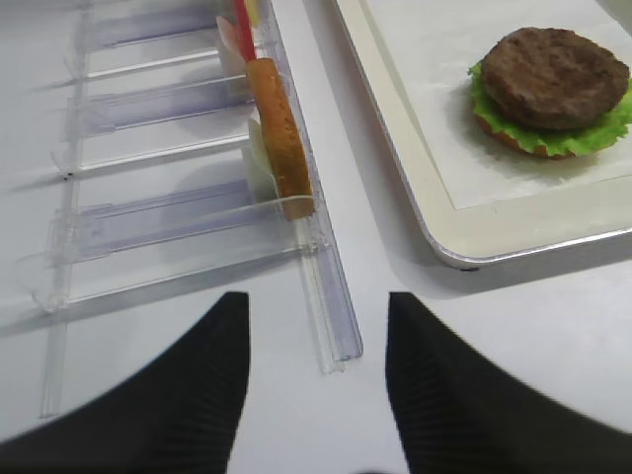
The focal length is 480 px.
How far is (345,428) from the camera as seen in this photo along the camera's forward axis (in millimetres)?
257

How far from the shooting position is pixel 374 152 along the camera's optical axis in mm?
361

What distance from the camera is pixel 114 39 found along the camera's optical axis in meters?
0.45

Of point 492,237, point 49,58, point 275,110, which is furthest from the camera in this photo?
point 49,58

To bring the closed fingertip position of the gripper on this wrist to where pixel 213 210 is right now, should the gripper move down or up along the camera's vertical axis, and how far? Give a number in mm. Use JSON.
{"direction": "up", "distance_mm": 30}

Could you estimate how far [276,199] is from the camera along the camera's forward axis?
286mm

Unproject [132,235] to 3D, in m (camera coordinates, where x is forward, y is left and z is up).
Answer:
(0.332, 0.126, -0.014)

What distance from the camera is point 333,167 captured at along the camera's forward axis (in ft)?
1.17

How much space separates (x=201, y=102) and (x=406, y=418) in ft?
1.14

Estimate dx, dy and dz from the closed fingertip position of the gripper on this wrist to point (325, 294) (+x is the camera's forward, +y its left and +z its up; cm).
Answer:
(17.9, -0.4, -2.2)

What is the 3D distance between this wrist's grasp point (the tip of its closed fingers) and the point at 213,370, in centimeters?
4.1

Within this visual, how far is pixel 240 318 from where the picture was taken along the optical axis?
0.347 feet

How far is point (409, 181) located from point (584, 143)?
117mm

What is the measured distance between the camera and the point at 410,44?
1.380 ft

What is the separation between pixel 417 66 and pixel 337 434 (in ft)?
0.95

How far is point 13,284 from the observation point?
12.45 inches

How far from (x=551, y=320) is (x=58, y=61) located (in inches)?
17.64

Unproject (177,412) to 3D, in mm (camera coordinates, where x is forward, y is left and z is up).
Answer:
(67, 19, -27)

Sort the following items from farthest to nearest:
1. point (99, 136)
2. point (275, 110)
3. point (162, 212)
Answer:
1. point (99, 136)
2. point (162, 212)
3. point (275, 110)

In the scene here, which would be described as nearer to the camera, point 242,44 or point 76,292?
point 76,292

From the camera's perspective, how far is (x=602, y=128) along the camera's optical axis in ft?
1.06

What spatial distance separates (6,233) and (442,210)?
0.988 feet

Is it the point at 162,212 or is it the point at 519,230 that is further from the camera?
the point at 162,212

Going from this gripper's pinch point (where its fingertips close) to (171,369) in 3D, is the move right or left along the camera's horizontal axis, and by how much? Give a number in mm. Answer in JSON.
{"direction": "left", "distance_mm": 25}

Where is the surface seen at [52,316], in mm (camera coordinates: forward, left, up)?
(302, 164, -63)

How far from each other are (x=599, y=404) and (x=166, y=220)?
283 millimetres
